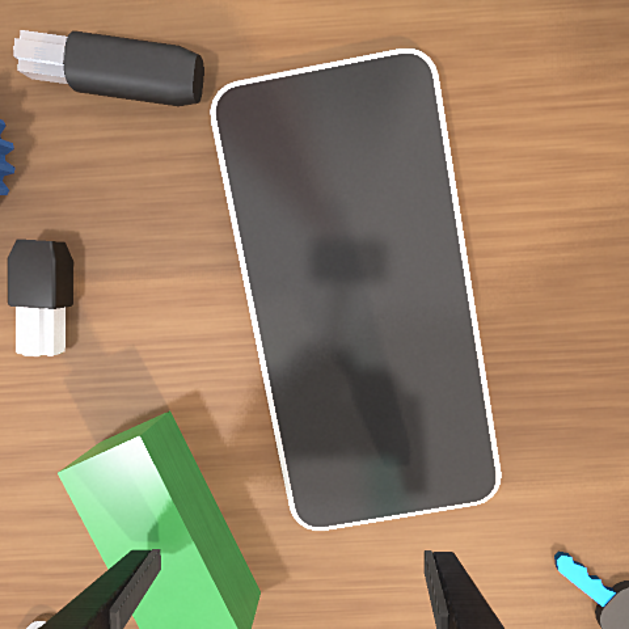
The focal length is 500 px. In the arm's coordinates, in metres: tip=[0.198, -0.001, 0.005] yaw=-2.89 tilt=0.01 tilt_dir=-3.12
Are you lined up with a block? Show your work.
Block: at (169, 518)
Where the gripper would land: (299, 518)
Gap right in the picture ≈ -0.036 m
Gap up in the picture ≈ 0.009 m
Picture right, in the arm's axes = (cos(yaw), sin(yaw)) = (cos(-2.89), sin(-2.89)) = (-0.969, -0.249)
Picture up, in the arm's axes = (-sin(yaw), cos(yaw)) = (0.249, -0.969)
Move = gap right × picture right + gap up × picture up = -0.036 × (-0.969, -0.249) + 0.009 × (0.249, -0.969) = (0.037, 0.000) m
Target = tip + move = (0.198, -0.001) + (0.037, 0.000) = (0.235, -0.001) m
Length of the move = √(0.037² + 0.000²) = 0.037 m
Lined up (within 0.02 m)? 0.037 ≥ 0.02, so no
